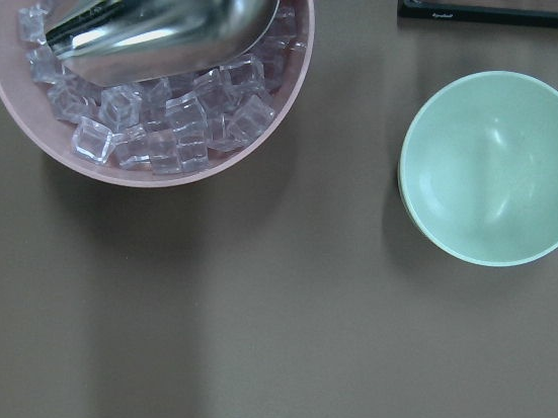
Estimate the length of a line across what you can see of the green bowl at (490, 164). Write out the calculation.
Actual size ≈ 13.6 cm
Edge pixels: (490, 72), (490, 265)
Apparent size = 265 − 72 = 193 px
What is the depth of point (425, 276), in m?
0.383
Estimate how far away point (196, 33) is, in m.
0.283
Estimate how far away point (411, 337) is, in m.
0.382
